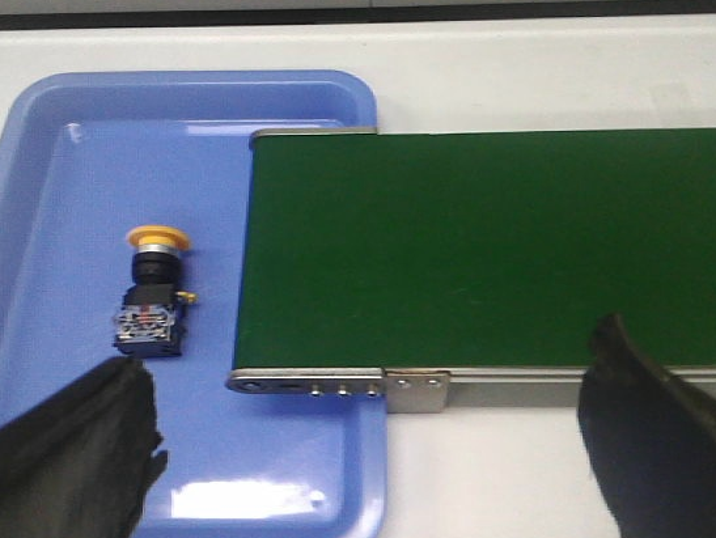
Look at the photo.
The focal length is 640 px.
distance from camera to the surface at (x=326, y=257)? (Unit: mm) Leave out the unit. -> 356
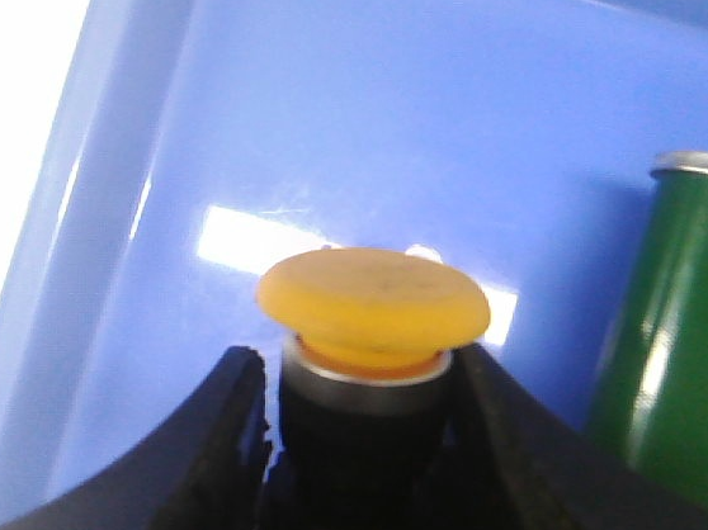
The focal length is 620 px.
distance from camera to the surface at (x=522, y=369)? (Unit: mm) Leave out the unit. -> 231
